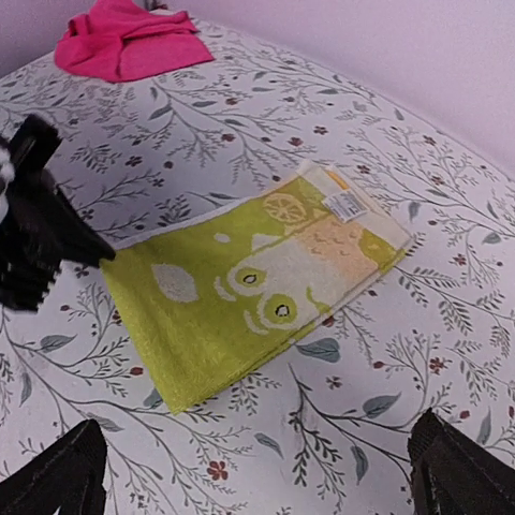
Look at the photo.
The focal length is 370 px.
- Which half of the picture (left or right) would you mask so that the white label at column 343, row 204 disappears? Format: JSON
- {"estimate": "right"}
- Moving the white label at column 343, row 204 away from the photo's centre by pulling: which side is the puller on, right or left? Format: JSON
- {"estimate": "right"}
